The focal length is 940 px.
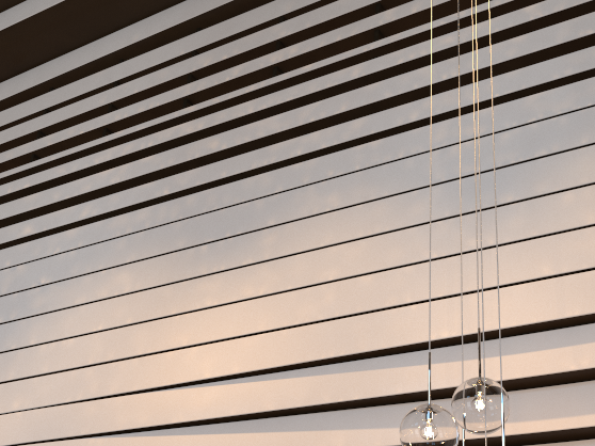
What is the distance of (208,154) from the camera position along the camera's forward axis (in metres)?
4.81

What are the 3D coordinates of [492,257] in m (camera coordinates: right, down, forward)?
(0.75, 0.13, 3.62)

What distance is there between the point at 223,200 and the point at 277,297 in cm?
71

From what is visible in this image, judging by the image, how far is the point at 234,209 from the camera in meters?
4.50

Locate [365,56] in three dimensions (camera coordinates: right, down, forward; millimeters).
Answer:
(328, -808, 4657)

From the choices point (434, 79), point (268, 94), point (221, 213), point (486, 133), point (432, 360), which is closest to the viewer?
point (432, 360)

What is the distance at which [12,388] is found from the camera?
15.4 feet

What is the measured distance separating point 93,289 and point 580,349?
2.49 meters

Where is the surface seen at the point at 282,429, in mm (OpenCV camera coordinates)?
(-64, 848, 3816)

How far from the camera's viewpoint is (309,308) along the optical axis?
156 inches

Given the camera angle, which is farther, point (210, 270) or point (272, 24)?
point (272, 24)

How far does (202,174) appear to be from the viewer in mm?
4751

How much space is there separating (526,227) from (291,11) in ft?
7.07

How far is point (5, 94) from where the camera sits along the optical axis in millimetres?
6297

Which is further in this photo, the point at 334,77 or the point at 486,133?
the point at 334,77

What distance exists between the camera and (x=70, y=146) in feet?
18.9

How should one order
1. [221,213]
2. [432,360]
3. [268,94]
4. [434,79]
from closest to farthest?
[432,360], [434,79], [221,213], [268,94]

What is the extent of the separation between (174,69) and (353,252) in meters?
2.03

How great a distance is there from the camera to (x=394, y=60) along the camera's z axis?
175 inches

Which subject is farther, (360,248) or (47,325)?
(47,325)

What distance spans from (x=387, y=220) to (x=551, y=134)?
0.74 metres

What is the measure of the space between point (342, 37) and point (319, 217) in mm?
1109

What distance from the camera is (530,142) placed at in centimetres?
380
